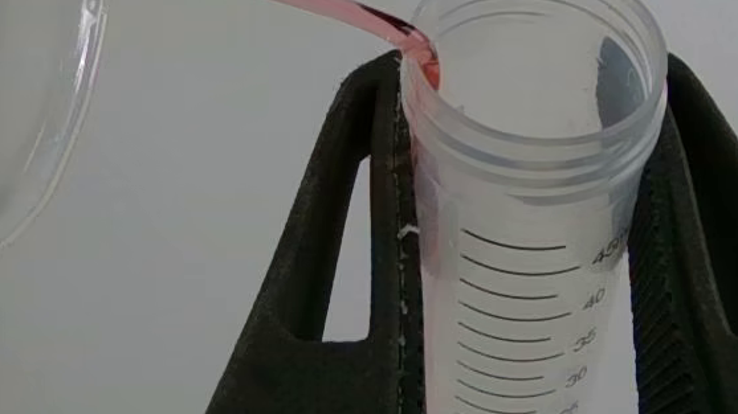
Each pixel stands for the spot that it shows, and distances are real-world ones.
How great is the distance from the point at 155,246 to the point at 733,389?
277 mm

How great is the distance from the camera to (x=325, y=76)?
1.197 ft

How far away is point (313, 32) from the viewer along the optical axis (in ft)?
1.20

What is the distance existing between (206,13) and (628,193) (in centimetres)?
25.8

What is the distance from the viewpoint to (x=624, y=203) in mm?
148

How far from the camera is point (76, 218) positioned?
0.35 metres

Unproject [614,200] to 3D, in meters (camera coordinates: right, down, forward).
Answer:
(0.042, -0.001, 0.145)

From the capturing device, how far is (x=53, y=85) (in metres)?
0.35

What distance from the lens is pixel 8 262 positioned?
0.35 m

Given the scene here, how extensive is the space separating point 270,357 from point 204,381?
0.24m

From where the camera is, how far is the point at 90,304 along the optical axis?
0.35m

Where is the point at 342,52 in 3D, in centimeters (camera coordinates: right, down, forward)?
(-1.1, -6.6, 36.7)

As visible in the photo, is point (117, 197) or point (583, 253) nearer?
point (583, 253)

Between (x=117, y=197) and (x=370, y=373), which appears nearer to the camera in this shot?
(x=370, y=373)

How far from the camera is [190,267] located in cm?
35.1

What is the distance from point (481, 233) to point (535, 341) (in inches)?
1.30

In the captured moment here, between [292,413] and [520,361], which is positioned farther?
[520,361]
